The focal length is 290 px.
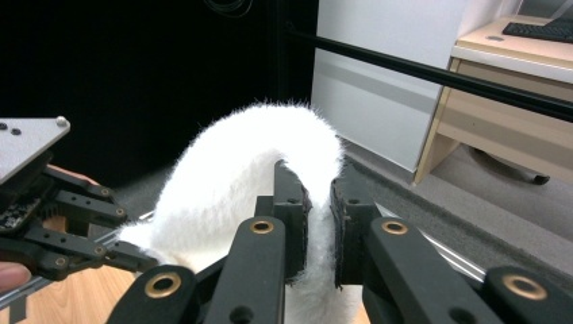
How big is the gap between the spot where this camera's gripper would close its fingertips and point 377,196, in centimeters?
143.2

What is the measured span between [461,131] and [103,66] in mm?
1499

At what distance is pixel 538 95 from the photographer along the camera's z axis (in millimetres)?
755

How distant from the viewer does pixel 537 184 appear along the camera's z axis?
1496 mm

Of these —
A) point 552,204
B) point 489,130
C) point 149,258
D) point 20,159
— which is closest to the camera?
point 20,159

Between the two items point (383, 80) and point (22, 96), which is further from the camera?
point (383, 80)

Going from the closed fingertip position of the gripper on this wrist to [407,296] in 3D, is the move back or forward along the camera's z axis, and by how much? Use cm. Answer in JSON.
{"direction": "back", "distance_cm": 6.0}

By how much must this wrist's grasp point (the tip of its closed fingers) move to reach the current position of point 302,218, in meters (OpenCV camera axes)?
(-0.004, 0.009, -0.031)

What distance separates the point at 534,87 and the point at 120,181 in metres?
1.768

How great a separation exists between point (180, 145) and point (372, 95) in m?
1.051

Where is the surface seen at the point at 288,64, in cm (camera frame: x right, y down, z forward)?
(1.2, -46.1, 138.7)

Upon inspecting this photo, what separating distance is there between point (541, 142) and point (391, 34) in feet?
2.309

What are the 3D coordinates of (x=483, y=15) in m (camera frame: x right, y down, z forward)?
(0.801, -0.595, 1.184)

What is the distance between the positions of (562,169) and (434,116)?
1.572ft

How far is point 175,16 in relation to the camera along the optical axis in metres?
1.242

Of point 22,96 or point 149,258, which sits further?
point 22,96

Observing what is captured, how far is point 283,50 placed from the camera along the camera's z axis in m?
1.304

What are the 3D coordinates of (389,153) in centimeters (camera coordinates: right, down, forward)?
(54.7, -4.5, 154.6)

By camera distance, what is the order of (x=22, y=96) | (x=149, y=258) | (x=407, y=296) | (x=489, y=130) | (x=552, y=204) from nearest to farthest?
(x=407, y=296) < (x=149, y=258) < (x=22, y=96) < (x=489, y=130) < (x=552, y=204)

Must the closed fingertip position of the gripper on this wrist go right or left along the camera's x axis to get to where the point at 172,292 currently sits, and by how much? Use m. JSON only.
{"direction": "left", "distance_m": 0.029}

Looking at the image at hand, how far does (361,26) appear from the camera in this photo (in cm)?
133.9

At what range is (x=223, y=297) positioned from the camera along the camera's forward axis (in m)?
0.049

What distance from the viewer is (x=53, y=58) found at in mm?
1024

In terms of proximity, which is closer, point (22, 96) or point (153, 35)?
point (22, 96)

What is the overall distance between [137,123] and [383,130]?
1.206 m

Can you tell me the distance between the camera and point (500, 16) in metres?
1.354

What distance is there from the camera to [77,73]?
3.610ft
